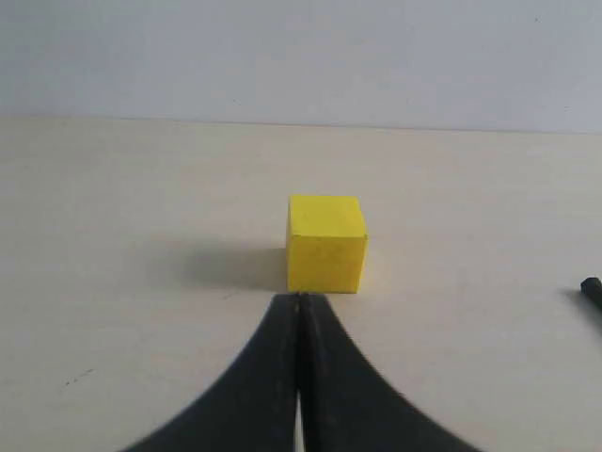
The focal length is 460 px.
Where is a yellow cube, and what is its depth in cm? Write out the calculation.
Pixel: (324, 243)
Opposite edges: (326, 293), (328, 196)
Apparent size = sqrt((328 - 326)^2 + (293 - 196)^2) = 97 px
Actual size: about 8.2 cm
Depth = focal length * actual size / apparent size = 460 * 8.2 / 97 = 38.9 cm
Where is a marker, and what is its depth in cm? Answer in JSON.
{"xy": [593, 289], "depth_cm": 39.7}
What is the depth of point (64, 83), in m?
0.66
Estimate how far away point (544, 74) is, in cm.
68.5
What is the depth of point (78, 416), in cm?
28.6
